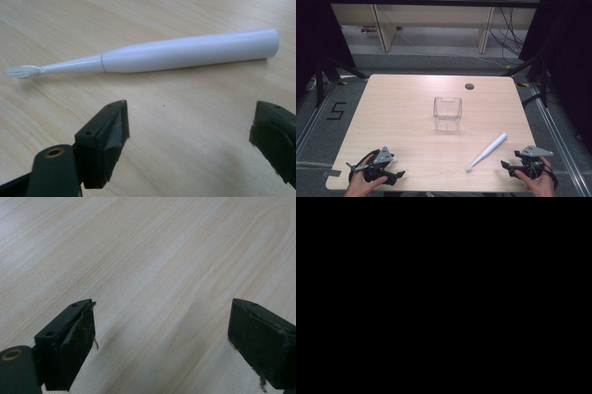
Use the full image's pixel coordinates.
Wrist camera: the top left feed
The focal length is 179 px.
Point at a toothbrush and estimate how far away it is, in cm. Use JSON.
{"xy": [164, 53], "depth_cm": 15.3}
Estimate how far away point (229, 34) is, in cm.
15.6
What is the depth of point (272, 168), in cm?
12.3
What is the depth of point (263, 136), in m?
0.085
